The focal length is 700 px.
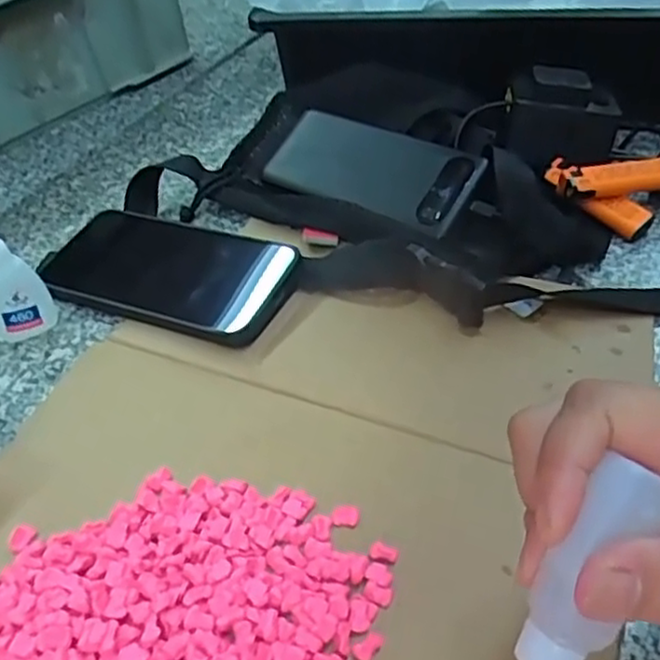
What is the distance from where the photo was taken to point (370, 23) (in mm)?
530

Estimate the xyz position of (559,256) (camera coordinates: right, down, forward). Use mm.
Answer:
(147, -47, 438)

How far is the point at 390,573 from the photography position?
0.942 ft

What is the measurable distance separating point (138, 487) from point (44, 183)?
0.338 metres

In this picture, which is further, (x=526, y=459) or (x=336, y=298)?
(x=336, y=298)

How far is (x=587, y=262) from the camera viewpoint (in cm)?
43.9

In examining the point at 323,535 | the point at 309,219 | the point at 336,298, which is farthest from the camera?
the point at 309,219

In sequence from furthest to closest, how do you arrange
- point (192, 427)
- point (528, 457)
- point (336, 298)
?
point (336, 298)
point (192, 427)
point (528, 457)

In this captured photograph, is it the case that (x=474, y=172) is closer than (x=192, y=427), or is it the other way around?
(x=192, y=427)

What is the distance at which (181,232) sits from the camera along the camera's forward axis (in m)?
0.473

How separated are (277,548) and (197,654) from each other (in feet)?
0.174

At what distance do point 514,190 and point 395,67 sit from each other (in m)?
0.166

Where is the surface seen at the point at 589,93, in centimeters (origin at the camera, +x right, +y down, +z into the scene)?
(18.4, -16.7, 48.4)

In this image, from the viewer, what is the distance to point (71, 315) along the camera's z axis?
45.1 cm

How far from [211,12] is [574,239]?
586 millimetres

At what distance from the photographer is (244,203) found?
1.648ft

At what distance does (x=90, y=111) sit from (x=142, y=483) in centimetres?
45.4

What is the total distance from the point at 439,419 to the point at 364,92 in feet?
1.050

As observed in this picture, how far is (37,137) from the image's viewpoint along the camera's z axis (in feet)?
2.075

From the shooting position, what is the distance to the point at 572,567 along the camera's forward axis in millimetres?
177

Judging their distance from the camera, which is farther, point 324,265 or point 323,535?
point 324,265

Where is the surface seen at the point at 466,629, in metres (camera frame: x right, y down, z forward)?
(0.055, 0.119, 0.275)

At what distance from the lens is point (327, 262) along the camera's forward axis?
441 mm
